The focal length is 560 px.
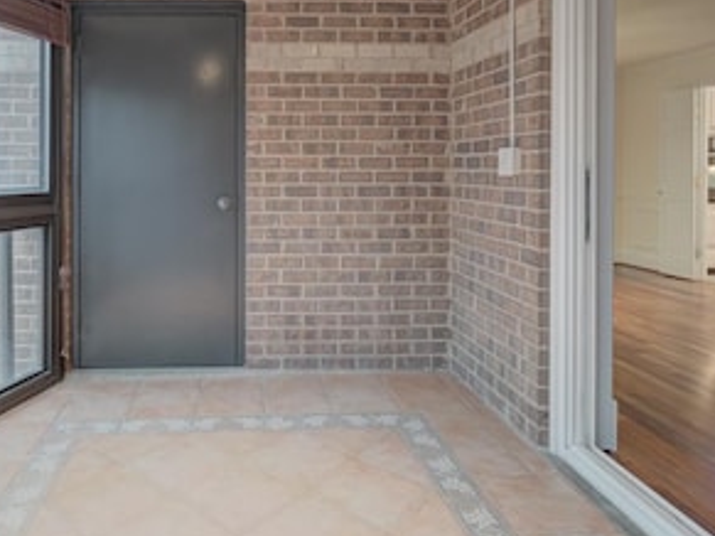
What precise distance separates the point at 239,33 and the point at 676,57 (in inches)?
220

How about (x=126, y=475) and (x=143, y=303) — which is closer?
(x=126, y=475)

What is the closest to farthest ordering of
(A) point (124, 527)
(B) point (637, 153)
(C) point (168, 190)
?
1. (A) point (124, 527)
2. (C) point (168, 190)
3. (B) point (637, 153)

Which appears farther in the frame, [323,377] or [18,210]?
[323,377]

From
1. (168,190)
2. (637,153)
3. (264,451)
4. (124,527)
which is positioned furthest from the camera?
(637,153)

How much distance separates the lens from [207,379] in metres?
3.15

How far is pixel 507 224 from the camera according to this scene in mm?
2837

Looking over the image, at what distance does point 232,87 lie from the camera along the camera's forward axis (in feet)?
9.94

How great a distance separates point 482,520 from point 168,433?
1.29 m

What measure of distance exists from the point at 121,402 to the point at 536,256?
2.07 m

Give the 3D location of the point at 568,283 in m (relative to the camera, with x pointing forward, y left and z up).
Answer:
(2.58, -0.82, -0.02)

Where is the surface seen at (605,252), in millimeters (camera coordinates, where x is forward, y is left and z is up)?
(2634, -981, 110)

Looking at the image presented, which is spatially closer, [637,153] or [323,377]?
[323,377]

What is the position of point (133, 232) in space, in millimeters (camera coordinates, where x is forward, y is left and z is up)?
(3053, 1305, 212)

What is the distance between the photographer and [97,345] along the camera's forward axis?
3.12 metres

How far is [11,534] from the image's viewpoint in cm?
179

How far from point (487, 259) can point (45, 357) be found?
93.9 inches

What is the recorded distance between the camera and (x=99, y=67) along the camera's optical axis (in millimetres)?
2832

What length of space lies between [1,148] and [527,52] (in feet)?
8.35

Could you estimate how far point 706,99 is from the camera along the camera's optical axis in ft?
21.4

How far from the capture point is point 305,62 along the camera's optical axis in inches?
122

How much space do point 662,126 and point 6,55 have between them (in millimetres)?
6876

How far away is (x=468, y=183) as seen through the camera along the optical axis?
3.20m
